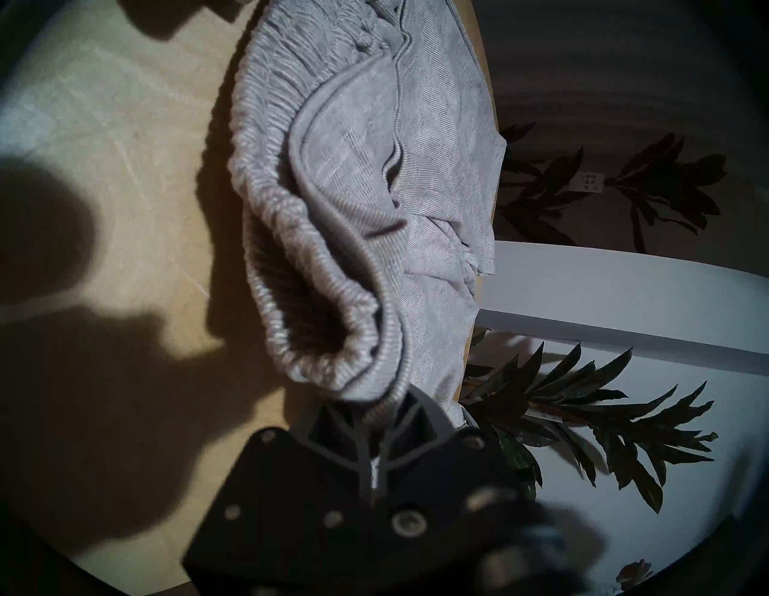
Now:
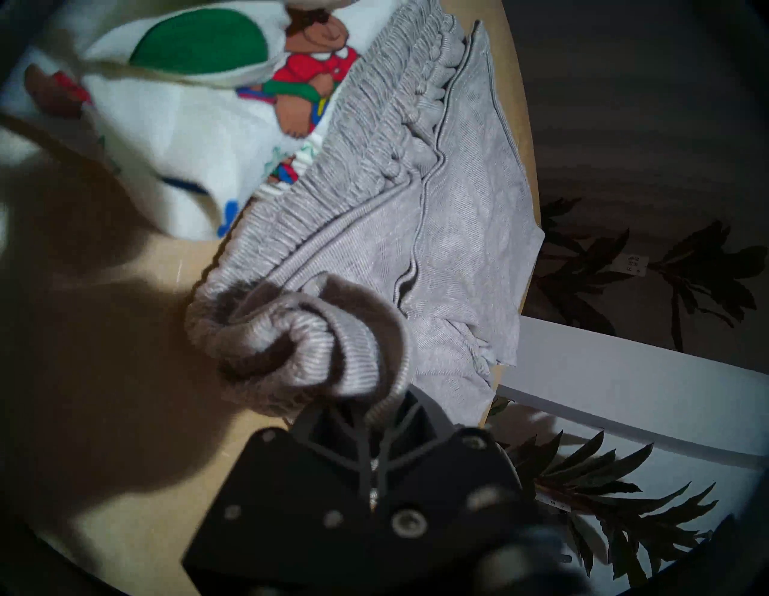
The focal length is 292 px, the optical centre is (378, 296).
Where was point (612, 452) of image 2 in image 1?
[591, 363]
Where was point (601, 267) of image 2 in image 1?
[559, 188]
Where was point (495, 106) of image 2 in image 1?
[447, 2]
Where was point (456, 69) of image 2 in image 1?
out of view
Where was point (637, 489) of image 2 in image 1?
[623, 395]
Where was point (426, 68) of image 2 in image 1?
out of view
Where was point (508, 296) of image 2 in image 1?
[481, 204]
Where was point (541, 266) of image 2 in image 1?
[502, 194]
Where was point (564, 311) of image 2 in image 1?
[528, 235]
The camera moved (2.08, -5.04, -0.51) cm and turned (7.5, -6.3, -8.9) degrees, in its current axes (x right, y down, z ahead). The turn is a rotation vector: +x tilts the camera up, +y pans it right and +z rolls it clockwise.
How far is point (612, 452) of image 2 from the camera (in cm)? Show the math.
Same point in image 1: (591, 363)
Lens distortion: too large to triangulate
Depth ≈ 91.3 cm
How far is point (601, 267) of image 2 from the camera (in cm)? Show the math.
Same point in image 1: (559, 188)
Lens distortion: too large to triangulate
Depth ≈ 100.6 cm
